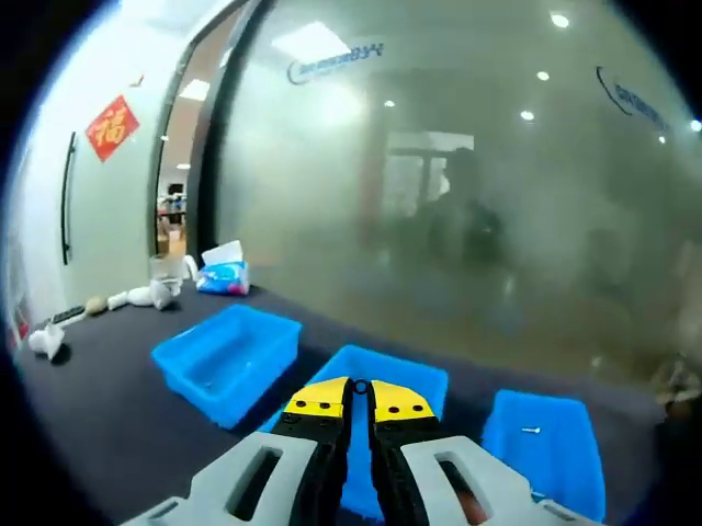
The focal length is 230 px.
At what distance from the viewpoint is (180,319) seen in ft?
1.05

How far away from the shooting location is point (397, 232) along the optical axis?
35.0 centimetres

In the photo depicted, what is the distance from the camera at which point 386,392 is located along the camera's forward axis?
0.09 meters

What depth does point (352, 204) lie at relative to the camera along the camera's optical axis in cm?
37.6

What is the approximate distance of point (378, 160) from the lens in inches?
13.31

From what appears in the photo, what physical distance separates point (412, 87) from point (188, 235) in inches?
29.08

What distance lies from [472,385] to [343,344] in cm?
20.2

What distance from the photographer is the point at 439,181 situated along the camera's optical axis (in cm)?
30.3

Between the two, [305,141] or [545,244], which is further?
[305,141]

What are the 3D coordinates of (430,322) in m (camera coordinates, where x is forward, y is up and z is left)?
(0.353, -0.085, -0.110)

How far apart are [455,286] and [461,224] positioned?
3.61 inches

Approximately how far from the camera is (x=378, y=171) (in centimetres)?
34.3

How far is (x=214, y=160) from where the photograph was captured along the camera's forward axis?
550mm

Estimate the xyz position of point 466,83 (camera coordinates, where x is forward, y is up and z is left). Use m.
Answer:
(0.240, 0.283, -0.160)

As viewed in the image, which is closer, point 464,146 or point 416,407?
point 416,407

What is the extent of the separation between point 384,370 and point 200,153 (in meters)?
0.75

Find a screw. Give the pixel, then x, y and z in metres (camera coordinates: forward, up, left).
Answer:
(529, 430), at (0.160, -0.180, -0.188)
